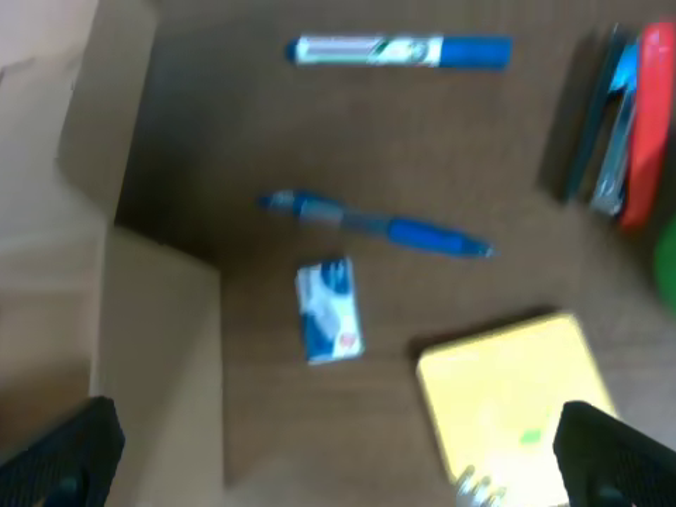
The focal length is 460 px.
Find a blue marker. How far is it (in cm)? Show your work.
Pixel: (466, 51)
Edges: (288, 46), (510, 53)
Apparent size = sqrt((510 - 288)**2 + (53 - 46)**2) = 222 px
Physical size ~ 14.2 cm
Depth = focal length * physical size / apparent size = 460 * 14.2 / 222 = 29.4 cm
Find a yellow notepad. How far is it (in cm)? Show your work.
Pixel: (502, 378)
Edges: (438, 443), (607, 393)
Apparent size = sqrt((607 - 438)**2 + (443 - 393)**2) = 176 px
Physical size ~ 8.3 cm
Depth = focal length * physical size / apparent size = 460 * 8.3 / 176 = 21.7 cm
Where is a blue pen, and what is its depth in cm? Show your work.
Pixel: (417, 234)
Edges: (267, 196), (494, 254)
Apparent size = sqrt((494 - 267)**2 + (254 - 196)**2) = 234 px
Physical size ~ 14.3 cm
Depth = focal length * physical size / apparent size = 460 * 14.3 / 234 = 28.1 cm
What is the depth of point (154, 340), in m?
0.226
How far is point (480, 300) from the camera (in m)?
0.249
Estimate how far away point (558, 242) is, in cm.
24.4
